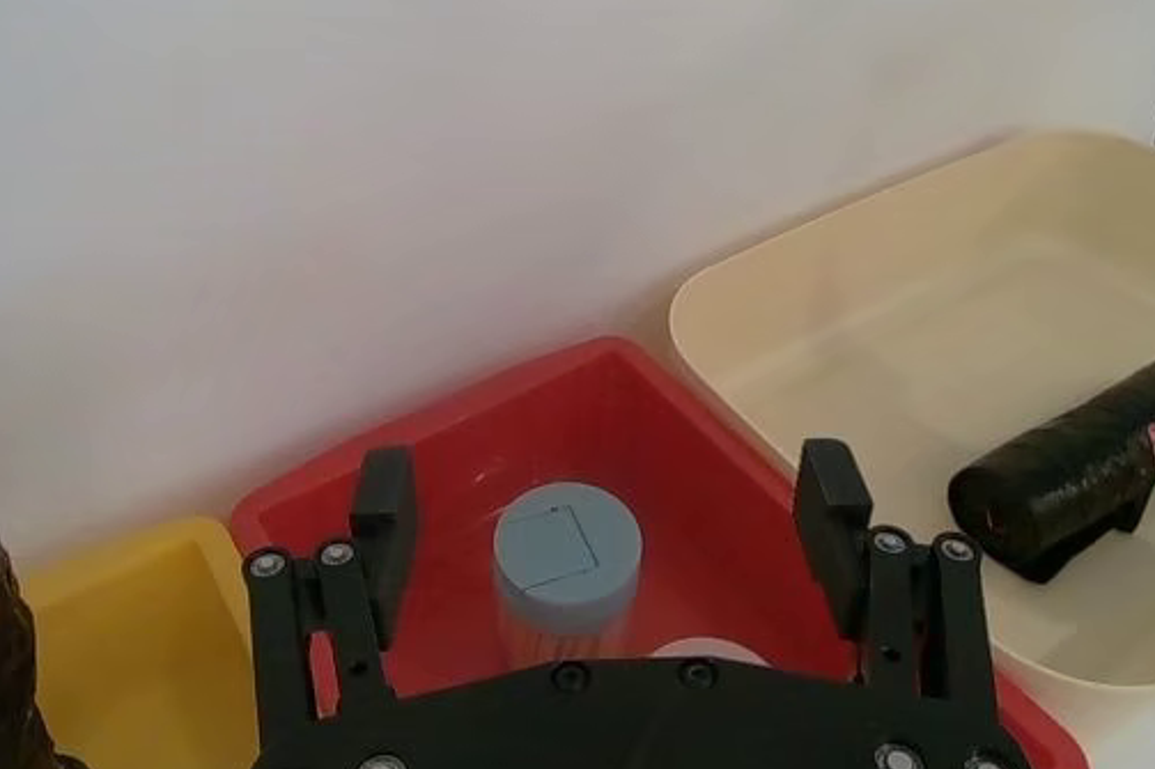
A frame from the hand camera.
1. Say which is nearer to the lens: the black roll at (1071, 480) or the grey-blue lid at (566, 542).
the grey-blue lid
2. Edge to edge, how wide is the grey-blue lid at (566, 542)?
1.9 in
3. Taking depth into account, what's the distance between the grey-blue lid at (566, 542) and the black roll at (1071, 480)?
9.9 in
